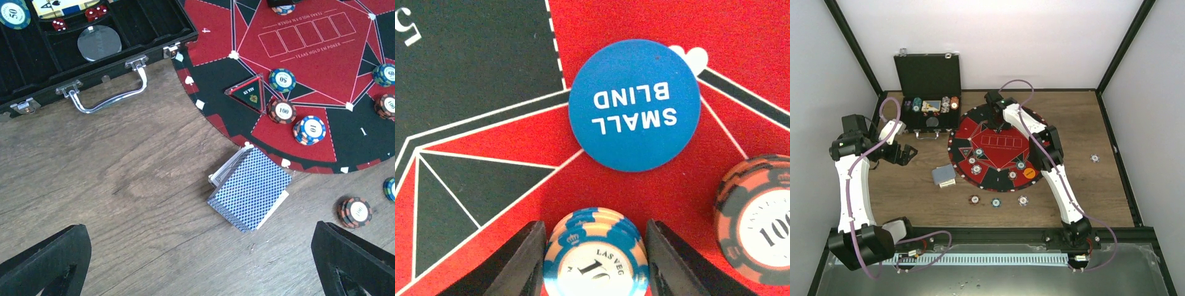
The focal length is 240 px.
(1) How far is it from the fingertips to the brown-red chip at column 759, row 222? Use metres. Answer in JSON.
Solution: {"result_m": 0.057}
